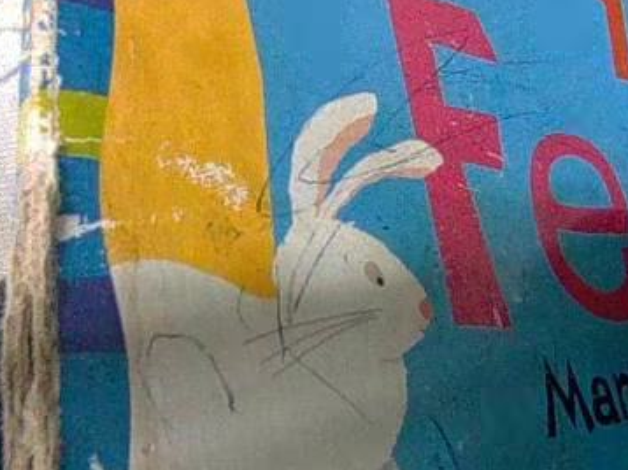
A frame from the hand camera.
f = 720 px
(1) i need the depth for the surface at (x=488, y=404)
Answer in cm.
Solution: 8
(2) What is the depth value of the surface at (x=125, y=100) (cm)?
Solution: 7
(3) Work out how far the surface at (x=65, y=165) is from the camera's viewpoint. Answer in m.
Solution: 0.07
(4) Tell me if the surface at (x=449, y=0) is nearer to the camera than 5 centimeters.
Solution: no
